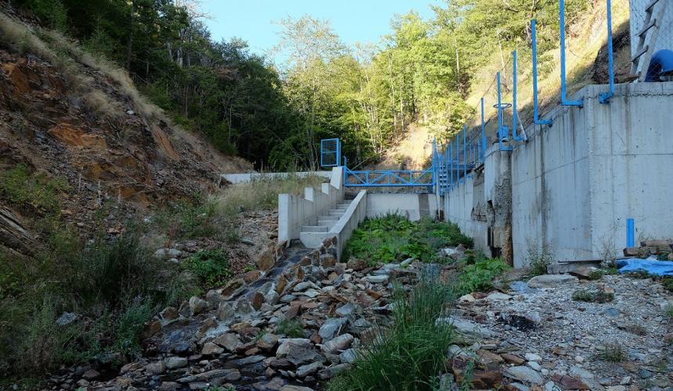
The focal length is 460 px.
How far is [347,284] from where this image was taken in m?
7.54

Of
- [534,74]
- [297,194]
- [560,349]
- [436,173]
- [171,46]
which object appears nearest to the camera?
[560,349]

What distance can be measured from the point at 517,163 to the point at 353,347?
5.68m

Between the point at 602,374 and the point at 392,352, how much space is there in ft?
4.88

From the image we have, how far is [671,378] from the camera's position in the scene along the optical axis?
3.04 metres

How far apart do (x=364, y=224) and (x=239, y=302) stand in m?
10.3

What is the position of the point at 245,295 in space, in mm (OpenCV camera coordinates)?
(-1389, 1532, 6992)

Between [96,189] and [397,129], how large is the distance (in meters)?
24.3

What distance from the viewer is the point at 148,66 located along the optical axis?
2036 cm

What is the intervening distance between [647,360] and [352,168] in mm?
26775

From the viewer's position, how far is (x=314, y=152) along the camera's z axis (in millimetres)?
27578

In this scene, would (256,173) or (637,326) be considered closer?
(637,326)

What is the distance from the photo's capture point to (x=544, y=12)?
75.3ft

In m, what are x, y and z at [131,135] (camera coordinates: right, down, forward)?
(-5.06, -1.47, 11.30)

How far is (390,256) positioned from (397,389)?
23.6 feet

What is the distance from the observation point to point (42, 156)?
325 inches

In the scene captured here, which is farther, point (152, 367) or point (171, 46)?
point (171, 46)

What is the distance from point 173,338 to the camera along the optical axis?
5.45 meters

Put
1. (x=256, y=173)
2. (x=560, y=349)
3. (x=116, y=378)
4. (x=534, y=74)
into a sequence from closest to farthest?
(x=560, y=349) < (x=116, y=378) < (x=534, y=74) < (x=256, y=173)

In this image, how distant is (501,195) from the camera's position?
9195mm

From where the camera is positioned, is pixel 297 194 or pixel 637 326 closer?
pixel 637 326

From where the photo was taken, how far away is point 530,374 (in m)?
3.22

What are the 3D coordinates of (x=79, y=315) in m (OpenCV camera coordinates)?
(-2.90, 1.36, 5.18)
